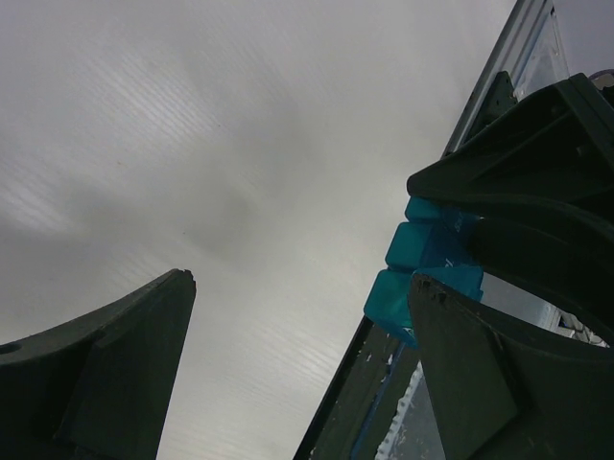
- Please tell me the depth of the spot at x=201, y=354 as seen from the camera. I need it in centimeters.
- The spot at x=201, y=354 sits about 26.0 cm away.
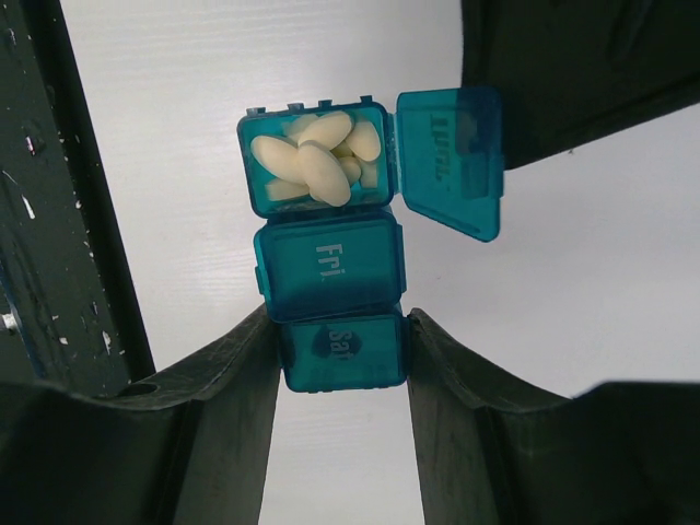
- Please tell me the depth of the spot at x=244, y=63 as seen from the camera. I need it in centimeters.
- The spot at x=244, y=63 sits about 22.6 cm away.
